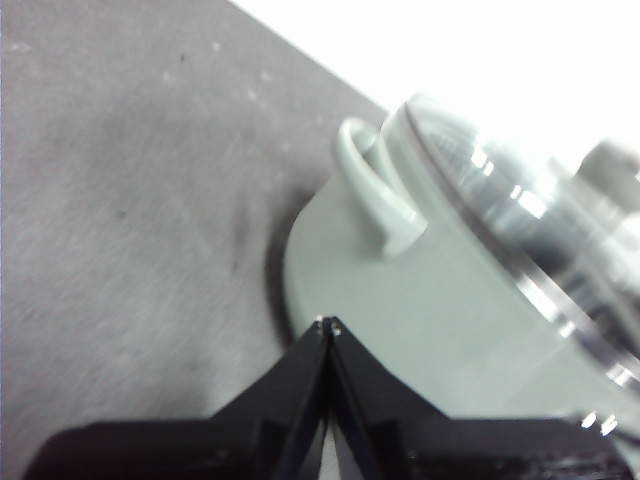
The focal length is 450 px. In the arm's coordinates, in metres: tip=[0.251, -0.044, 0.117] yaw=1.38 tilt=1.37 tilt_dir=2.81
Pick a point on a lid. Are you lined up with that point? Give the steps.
Lid: pixel (561, 227)
Spot straight below the gripper: below the image
Error right in the image: about 0.157 m
Error up in the image: about 0.153 m
Image right, in the arm's axes = (cos(yaw), sin(yaw)) = (cos(1.38), sin(1.38)) = (0.190, 0.982)
Image up, in the arm's axes = (-sin(yaw), cos(yaw)) = (-0.982, 0.190)
Move = error right * image right + error up * image up = 0.157 * (0.190, 0.982) + 0.153 * (-0.982, 0.190) = (-0.120, 0.183) m
Target = tip + move = (0.251, -0.044) + (-0.120, 0.183) = (0.131, 0.139) m
Distance to move = sqrt((-0.120)^2 + 0.183^2) = 0.219 m
Lined up (within 0.02 m)? 0.219 >= 0.02, so no
